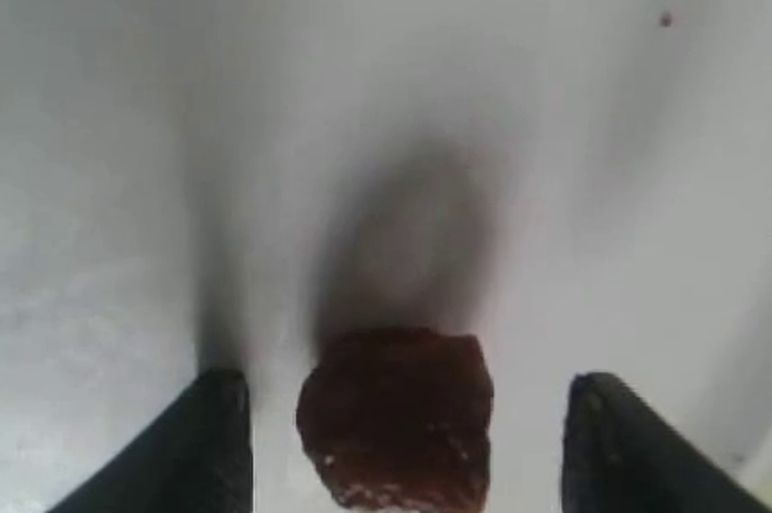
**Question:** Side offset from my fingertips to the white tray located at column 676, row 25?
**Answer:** 1.4 in right

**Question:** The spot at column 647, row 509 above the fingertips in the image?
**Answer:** no

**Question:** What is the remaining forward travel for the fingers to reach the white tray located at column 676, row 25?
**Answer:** 0.5 in

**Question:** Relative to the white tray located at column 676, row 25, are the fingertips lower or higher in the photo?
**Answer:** lower

